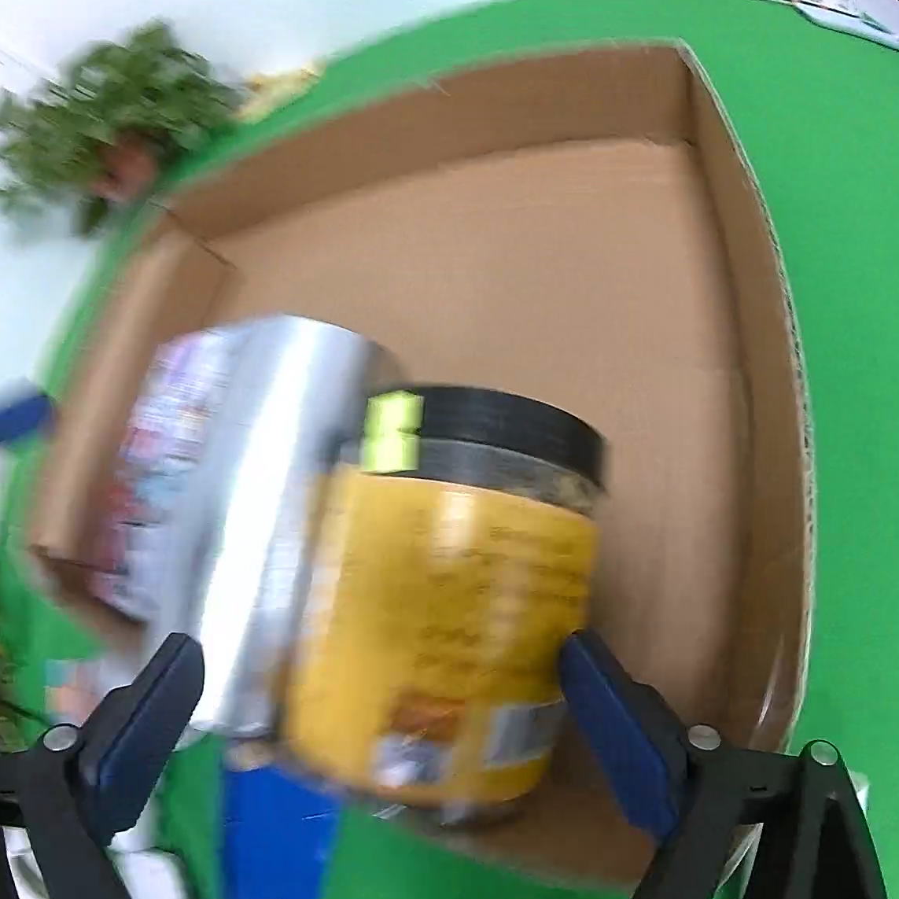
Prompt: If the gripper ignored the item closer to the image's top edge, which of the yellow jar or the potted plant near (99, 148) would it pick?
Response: The yellow jar.

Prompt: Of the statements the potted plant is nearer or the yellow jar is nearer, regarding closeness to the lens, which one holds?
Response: The yellow jar is nearer.

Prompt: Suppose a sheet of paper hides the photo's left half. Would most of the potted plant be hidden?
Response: Yes.

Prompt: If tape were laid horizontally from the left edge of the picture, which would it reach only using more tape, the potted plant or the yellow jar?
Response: The yellow jar.

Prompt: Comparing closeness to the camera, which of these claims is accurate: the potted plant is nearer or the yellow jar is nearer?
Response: The yellow jar is nearer.

